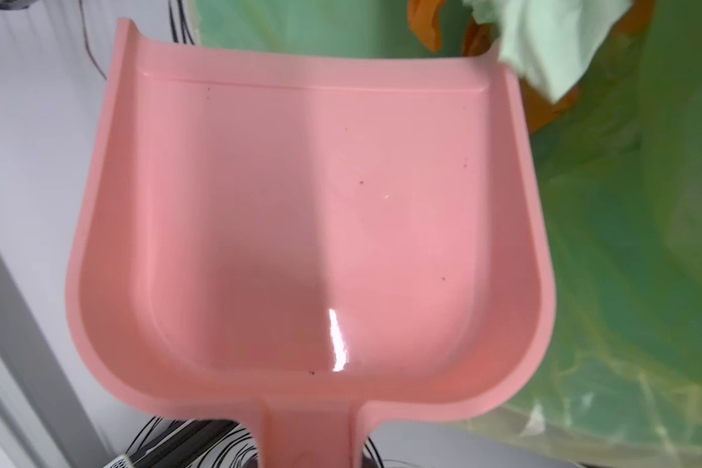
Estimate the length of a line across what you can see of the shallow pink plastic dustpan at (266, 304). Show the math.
Actual span ≈ 13.0 cm
Edges: (66, 286), (551, 332)
Span in the image = √((551 − 66)² + (332 − 286)²) = 487 px
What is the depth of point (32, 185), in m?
0.27
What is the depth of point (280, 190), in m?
0.13
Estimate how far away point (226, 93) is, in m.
0.13
